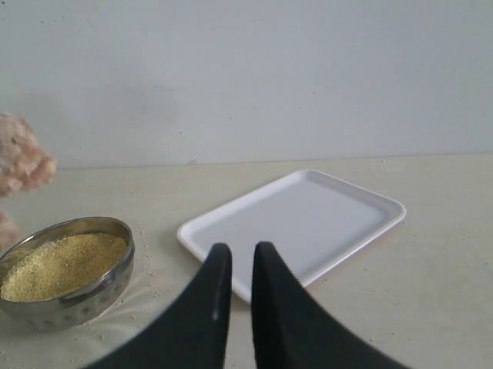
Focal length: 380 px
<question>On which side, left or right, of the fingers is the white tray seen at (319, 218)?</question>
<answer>Right.</answer>
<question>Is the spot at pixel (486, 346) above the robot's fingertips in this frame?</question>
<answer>No.</answer>
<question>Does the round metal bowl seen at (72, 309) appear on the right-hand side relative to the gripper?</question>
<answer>No.</answer>
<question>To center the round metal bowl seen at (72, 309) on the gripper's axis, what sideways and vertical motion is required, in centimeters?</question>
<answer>15.3 cm left, 16.9 cm down.</answer>
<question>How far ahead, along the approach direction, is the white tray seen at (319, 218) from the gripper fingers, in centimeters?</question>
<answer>35.6 cm.</answer>
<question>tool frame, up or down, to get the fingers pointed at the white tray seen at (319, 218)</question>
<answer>Down.</answer>
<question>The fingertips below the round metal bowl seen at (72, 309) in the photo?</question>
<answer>No.</answer>
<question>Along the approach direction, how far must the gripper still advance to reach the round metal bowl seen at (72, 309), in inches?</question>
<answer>7.1 in.</answer>
